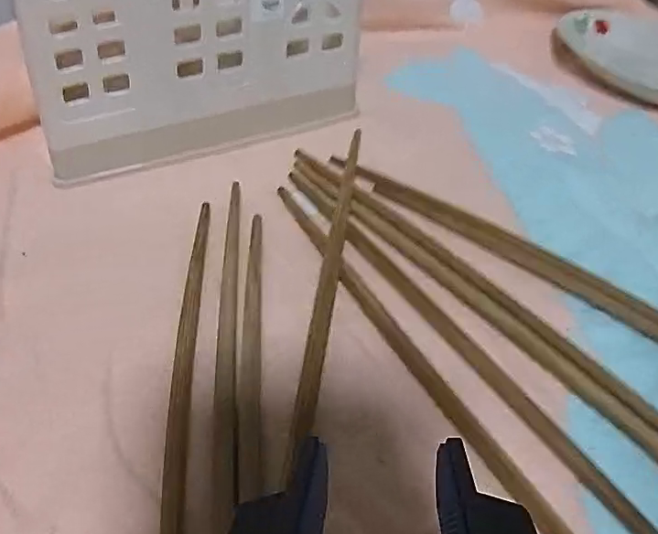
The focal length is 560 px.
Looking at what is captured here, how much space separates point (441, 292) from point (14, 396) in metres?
0.181

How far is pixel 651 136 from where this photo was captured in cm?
35.9

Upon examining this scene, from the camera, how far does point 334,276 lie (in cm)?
24.1

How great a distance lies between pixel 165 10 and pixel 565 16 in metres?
0.385

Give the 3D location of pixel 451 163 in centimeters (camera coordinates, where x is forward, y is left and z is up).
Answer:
(31.6, -7.0, 6.1)

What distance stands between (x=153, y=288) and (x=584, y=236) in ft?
0.690

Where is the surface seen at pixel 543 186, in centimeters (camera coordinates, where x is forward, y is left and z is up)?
(30.2, -12.0, 4.8)

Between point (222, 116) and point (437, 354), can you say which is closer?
point (437, 354)

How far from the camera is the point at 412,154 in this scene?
1.050 ft

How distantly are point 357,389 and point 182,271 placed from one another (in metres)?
0.097

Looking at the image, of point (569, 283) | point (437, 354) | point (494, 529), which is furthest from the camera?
point (569, 283)

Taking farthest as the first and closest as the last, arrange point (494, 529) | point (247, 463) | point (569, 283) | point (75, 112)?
1. point (75, 112)
2. point (569, 283)
3. point (247, 463)
4. point (494, 529)

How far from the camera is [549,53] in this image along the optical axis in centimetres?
45.3

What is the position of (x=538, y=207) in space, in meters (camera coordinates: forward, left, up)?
(0.286, -0.111, 0.033)

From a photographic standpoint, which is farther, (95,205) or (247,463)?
(95,205)

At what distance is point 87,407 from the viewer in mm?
190

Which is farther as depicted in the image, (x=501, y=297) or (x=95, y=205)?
(x=95, y=205)

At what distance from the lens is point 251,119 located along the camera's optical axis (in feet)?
1.040

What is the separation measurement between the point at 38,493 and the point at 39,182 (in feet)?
0.636

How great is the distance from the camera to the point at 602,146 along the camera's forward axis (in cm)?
34.3

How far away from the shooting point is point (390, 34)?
45.1cm

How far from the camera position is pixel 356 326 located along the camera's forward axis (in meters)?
0.222

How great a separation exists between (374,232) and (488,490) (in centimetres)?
13.3
